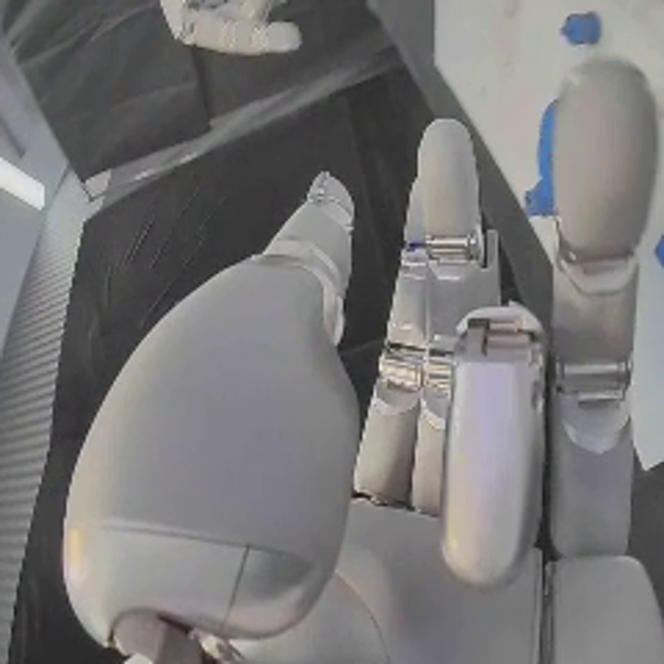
am i right that the spot at 51,338 is further from camera than the spot at 515,222

yes

In terms of depth, which comes first from the camera: the spot at 596,6 or the spot at 195,206?

The spot at 596,6.

Which object has the greater depth, the spot at 587,20 or the spot at 42,369?

the spot at 42,369

depth of the spot at 95,145
A rough figure will do.

That's 119 centimeters.

